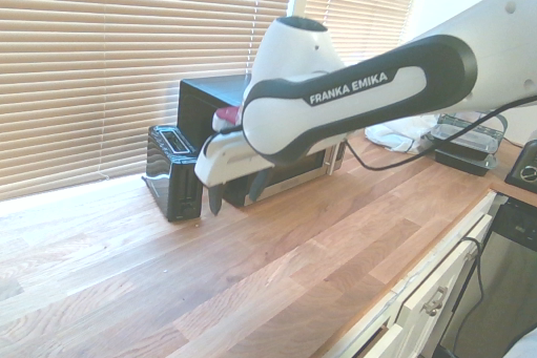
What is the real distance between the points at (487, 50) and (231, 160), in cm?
36.8
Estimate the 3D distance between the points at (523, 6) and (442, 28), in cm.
5.9
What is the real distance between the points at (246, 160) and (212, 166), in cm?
6.5
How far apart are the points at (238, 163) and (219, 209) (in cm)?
11.1
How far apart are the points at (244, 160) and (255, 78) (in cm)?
13.3
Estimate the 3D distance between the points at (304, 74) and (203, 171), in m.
0.201
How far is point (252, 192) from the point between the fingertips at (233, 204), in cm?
4.2
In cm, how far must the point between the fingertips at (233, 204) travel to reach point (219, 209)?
4.9
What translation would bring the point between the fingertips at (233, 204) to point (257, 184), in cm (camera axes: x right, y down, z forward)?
4.3, -3.6, -0.1
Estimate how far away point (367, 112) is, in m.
0.395
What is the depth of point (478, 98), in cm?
36.0
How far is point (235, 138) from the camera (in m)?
0.611
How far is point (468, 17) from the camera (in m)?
0.357
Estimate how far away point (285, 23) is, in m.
0.522
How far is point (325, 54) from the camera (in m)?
0.520
